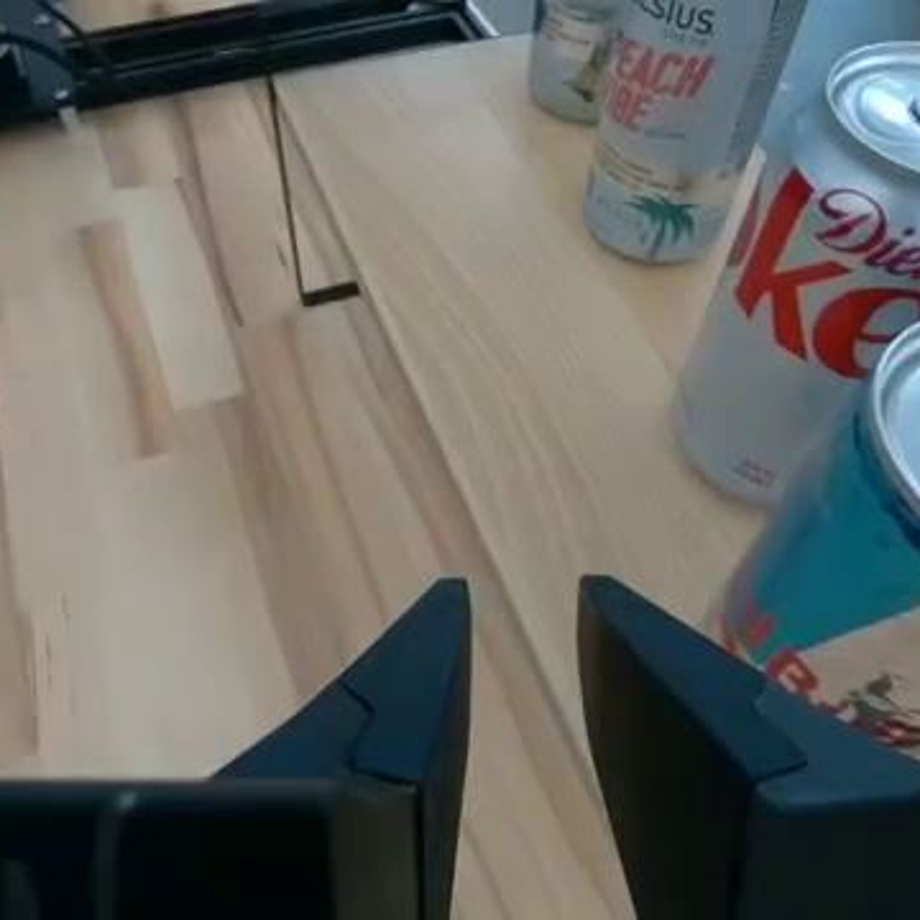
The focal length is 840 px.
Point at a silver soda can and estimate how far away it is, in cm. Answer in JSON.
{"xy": [696, 62], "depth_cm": 25.9}
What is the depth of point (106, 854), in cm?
3.6
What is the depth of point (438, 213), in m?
0.346
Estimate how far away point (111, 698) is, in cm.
37.5
